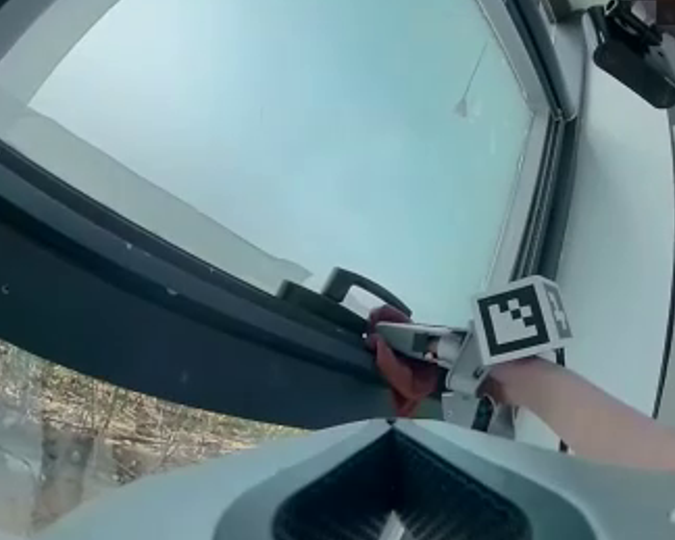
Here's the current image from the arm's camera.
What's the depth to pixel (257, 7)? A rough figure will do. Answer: Approximately 0.28 meters.
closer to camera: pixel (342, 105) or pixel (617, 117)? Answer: pixel (342, 105)
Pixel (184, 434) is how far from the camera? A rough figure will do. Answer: It's 1.36 meters away.
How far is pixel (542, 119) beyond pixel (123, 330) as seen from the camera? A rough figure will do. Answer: Just about 0.49 meters.
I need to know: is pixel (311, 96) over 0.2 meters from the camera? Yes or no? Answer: yes
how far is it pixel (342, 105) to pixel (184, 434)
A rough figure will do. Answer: I get 1.59 meters.
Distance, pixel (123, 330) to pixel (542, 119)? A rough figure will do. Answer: About 0.96 meters, straight-line.
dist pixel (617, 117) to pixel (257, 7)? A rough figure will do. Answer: Estimated: 0.92 meters.
